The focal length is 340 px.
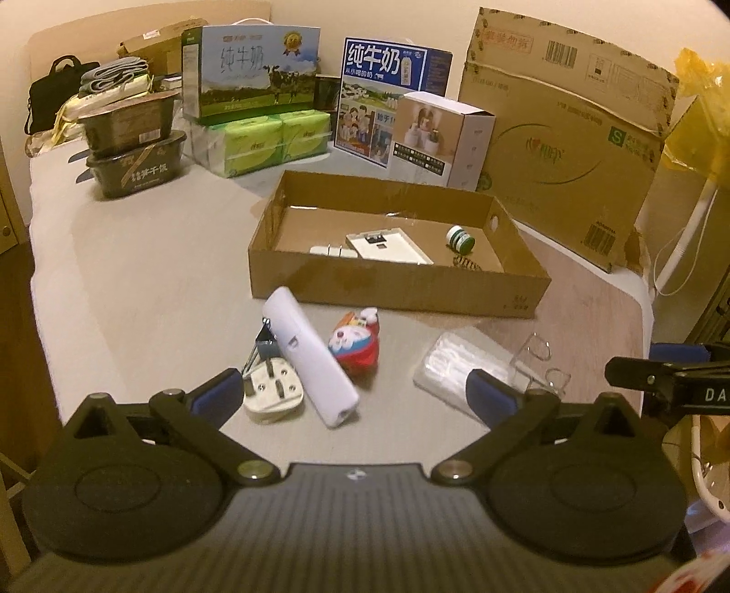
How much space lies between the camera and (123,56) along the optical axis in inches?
36.19

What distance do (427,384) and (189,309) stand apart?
254mm

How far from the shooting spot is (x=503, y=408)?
0.321 ft

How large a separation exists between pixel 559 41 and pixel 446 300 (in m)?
0.506

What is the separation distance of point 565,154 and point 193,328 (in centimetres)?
61.8

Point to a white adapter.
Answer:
(330, 251)

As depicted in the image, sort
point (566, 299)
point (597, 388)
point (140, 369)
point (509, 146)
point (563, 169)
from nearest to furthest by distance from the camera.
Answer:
1. point (140, 369)
2. point (597, 388)
3. point (566, 299)
4. point (563, 169)
5. point (509, 146)

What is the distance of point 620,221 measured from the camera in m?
0.456

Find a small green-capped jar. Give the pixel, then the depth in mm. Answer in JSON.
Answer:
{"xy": [460, 239], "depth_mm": 459}

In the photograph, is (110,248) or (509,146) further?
(509,146)

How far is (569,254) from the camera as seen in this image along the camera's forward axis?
54.0cm

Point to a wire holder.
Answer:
(526, 358)

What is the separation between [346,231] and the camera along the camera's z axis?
481 millimetres

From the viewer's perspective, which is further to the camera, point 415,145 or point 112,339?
point 415,145

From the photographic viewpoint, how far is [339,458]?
0.784 feet

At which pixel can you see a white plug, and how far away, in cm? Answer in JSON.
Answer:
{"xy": [273, 391], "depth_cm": 25.7}

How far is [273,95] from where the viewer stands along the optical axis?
0.610 m

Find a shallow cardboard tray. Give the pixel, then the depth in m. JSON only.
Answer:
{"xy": [392, 287], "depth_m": 0.347}

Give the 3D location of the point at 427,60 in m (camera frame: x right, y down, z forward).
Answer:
(0.133, -0.427, 0.521)

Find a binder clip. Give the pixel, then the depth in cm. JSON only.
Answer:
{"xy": [264, 344], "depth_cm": 27.2}

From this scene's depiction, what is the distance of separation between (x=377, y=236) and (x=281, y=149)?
32.1cm

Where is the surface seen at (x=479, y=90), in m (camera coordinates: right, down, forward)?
(0.232, -0.376, 0.532)

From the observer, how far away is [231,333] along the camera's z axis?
318mm
